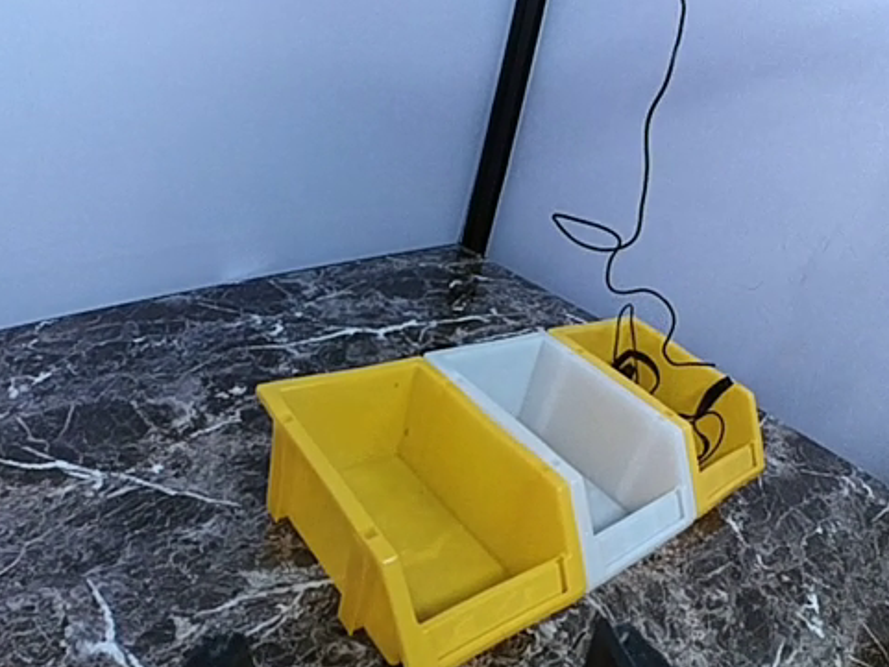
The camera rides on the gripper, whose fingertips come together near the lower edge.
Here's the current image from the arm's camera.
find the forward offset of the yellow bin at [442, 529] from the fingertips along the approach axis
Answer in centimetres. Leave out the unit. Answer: 23.8
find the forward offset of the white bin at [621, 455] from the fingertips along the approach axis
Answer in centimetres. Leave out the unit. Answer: 29.1
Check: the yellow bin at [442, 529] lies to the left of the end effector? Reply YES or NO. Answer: NO.
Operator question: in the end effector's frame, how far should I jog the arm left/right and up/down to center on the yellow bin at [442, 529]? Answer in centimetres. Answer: right by 1.8, down by 18.5
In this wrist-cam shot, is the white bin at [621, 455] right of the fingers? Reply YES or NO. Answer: YES.
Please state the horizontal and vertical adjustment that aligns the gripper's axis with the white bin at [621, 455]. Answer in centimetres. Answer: right by 14.7, down by 16.8
